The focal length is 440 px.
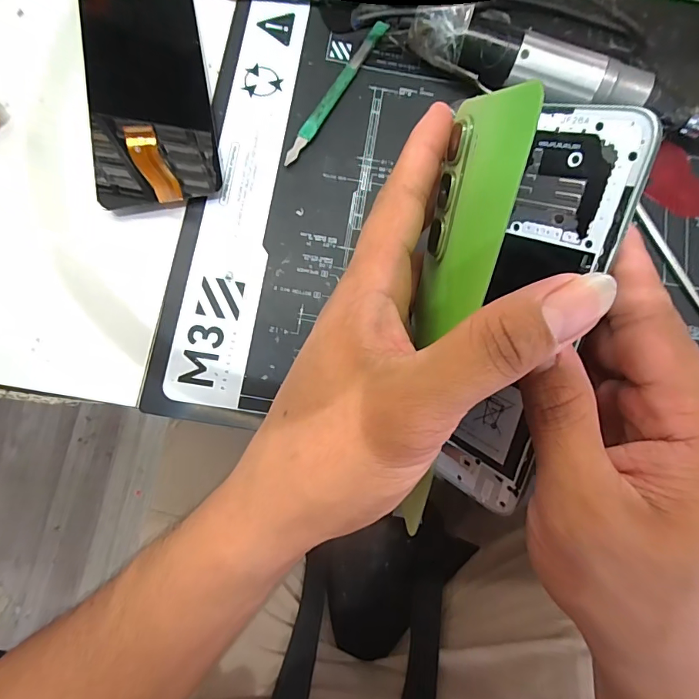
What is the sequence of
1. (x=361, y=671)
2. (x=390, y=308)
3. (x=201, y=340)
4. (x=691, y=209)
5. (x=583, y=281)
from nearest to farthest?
1. (x=583, y=281)
2. (x=390, y=308)
3. (x=201, y=340)
4. (x=691, y=209)
5. (x=361, y=671)

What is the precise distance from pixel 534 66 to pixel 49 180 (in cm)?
29.1

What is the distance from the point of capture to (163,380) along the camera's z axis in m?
0.24

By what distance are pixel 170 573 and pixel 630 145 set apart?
8.40 inches

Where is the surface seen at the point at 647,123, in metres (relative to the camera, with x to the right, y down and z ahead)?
(0.091, -0.069, 0.133)

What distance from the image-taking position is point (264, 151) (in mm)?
268

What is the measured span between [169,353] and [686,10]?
41.1 cm

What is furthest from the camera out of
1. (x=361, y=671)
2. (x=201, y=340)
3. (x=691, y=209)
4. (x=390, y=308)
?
(x=361, y=671)

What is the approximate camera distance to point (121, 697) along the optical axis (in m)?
0.17

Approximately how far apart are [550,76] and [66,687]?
1.256 feet

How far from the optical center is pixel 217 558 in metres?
0.15

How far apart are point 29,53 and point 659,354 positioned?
0.37 m

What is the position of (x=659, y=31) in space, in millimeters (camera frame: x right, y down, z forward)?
(208, -213, 292)

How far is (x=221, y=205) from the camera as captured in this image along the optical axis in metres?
0.26

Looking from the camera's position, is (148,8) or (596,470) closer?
(596,470)

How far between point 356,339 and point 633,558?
0.356 ft

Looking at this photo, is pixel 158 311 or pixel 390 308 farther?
pixel 158 311

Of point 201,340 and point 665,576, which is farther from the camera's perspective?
point 201,340

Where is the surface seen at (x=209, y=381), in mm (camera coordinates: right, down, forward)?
(-78, 18, 245)

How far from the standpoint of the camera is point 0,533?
3.090 ft

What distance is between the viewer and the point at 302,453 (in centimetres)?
13.6

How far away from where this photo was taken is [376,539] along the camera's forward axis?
0.53 meters

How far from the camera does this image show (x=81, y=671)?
0.564 feet
